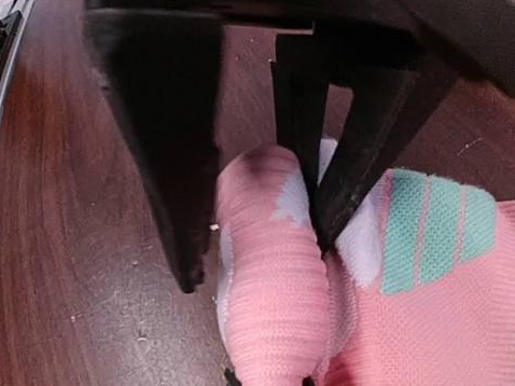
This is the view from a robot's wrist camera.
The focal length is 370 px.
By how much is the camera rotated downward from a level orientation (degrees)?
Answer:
54 deg
